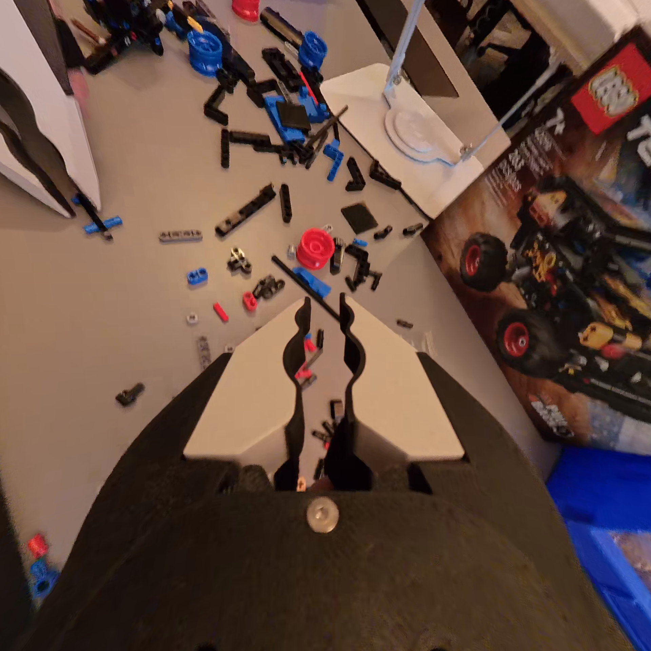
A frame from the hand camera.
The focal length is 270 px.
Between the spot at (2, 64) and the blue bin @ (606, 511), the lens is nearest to the spot at (2, 64).
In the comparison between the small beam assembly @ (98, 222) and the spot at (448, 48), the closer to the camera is the small beam assembly @ (98, 222).
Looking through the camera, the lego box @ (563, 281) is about 21.4 cm away.
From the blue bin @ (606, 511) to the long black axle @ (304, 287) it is 29.6 cm.
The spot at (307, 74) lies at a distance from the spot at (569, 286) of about 35.5 cm.
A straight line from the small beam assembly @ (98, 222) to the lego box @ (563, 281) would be 35.0 cm long.
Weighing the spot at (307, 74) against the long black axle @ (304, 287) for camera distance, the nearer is the long black axle @ (304, 287).
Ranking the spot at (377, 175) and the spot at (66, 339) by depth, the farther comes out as the spot at (377, 175).
